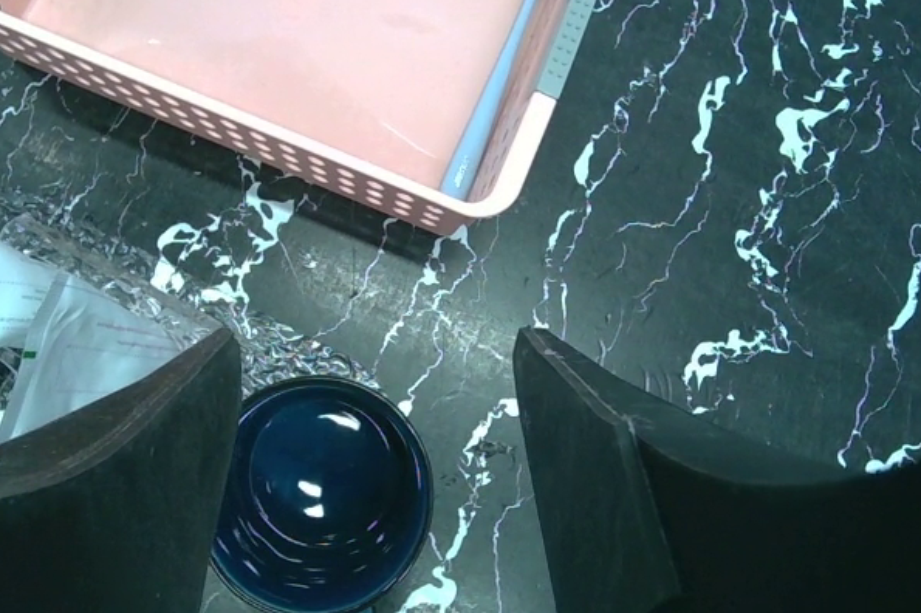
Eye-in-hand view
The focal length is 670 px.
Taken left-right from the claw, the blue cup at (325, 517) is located 0.022 m to the left.
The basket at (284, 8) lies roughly 0.285 m from the fingertips.
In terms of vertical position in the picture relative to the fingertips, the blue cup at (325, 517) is further down.
